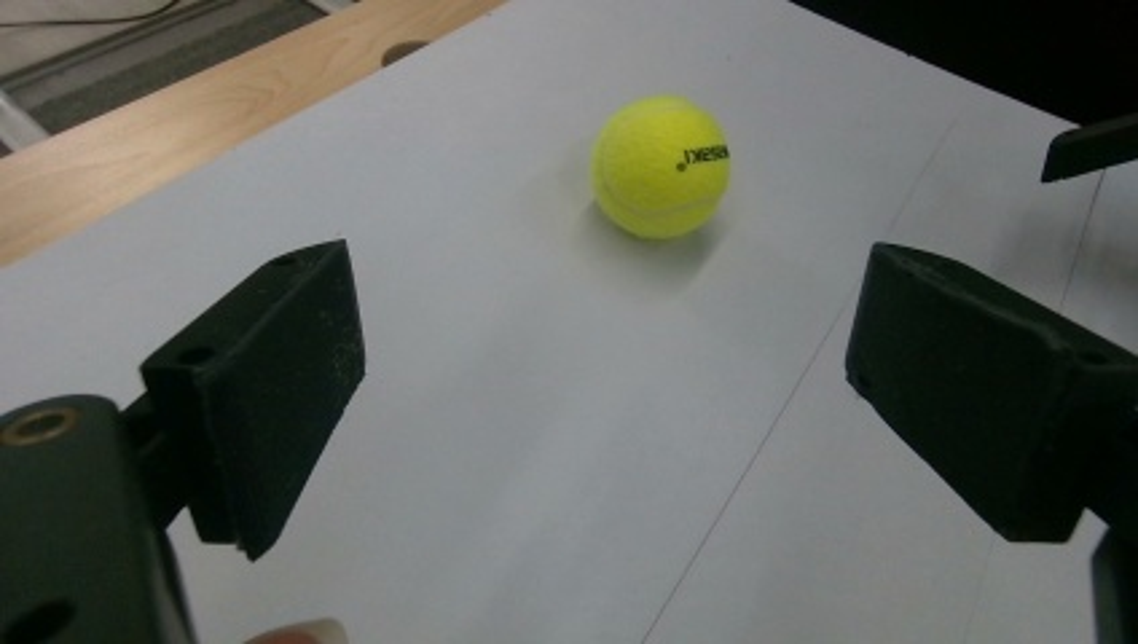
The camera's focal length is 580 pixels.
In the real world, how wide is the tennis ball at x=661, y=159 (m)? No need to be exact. I'd say 0.06 m.
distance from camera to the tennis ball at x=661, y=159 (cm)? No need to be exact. Close to 25 cm.
